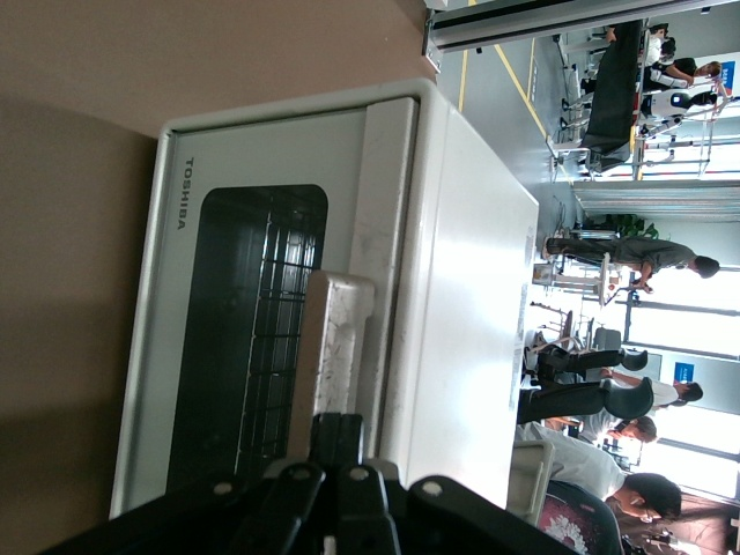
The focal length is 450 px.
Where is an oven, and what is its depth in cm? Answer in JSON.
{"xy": [371, 291], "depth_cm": 17.6}
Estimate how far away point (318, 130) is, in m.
0.203
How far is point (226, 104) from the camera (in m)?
0.341
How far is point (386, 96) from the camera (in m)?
0.182
